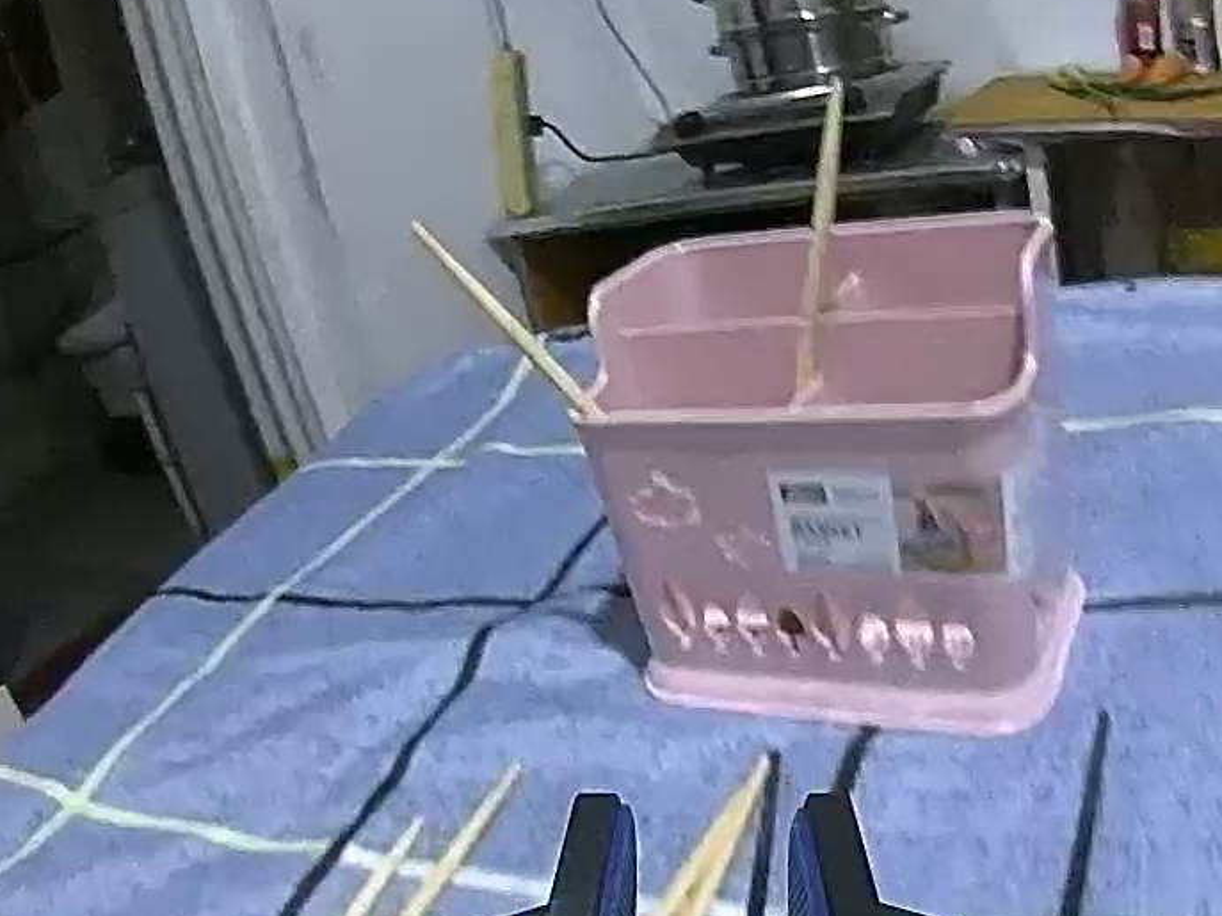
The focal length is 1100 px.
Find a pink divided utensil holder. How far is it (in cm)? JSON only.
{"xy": [852, 554], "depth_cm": 32.7}
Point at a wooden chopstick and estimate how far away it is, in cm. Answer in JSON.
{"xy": [546, 369], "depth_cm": 34.6}
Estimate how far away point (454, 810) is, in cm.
35.9
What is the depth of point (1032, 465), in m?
0.308
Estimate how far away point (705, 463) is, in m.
0.333
